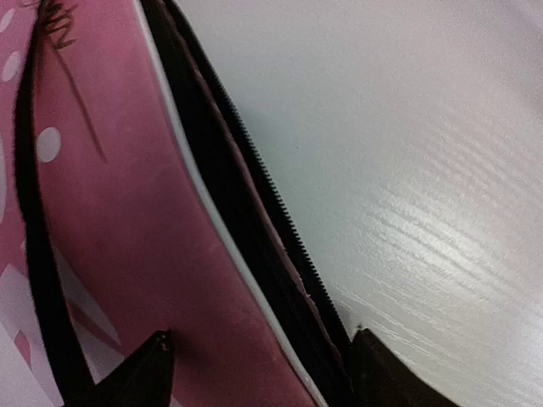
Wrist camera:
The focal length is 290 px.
Operator: left or right for the bag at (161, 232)
Robot: Left
Operator: tcp to the bag along the approach axis, how far
Robot: Roughly 0.5in
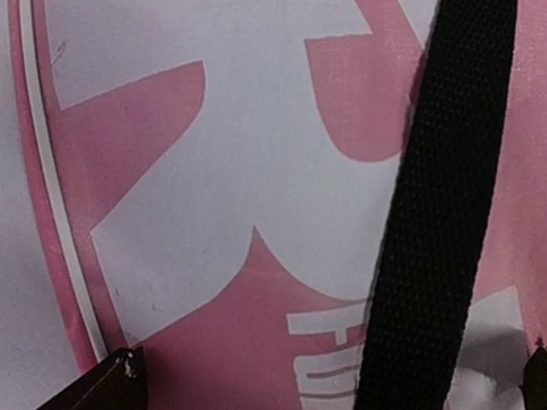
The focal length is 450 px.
Operator: left or right for the black strap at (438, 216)
Robot: Right
Operator: tcp to the black strap along the approach axis, how far
Robot: Roughly 1.0in
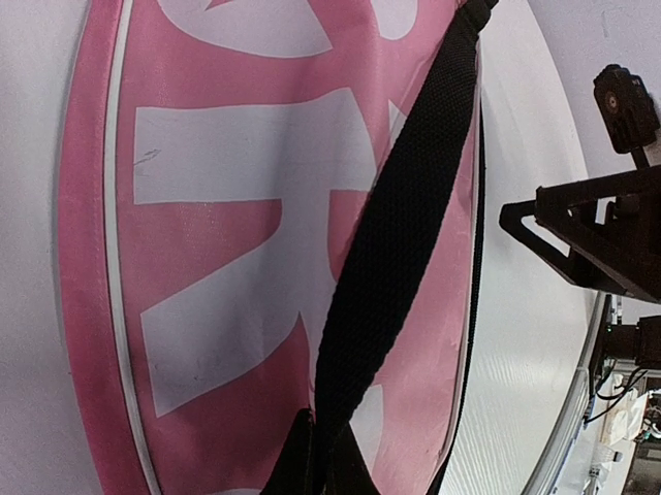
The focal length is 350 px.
Operator: left or right for the bag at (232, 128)
Robot: Left
Operator: tcp to the black zipper along the approach axis, how far
Robot: Roughly 5.9in
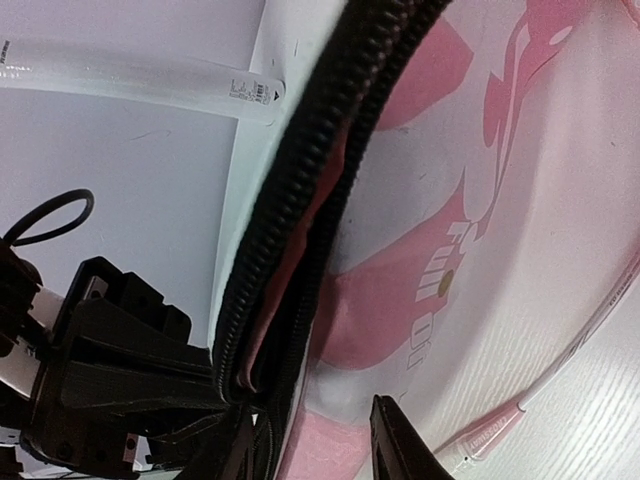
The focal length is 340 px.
Operator: left or right for the white tube at (190, 84)
Robot: Left
Operator: tcp to the white tube at (190, 84) along the approach axis, how far
Robot: Roughly 13.3in
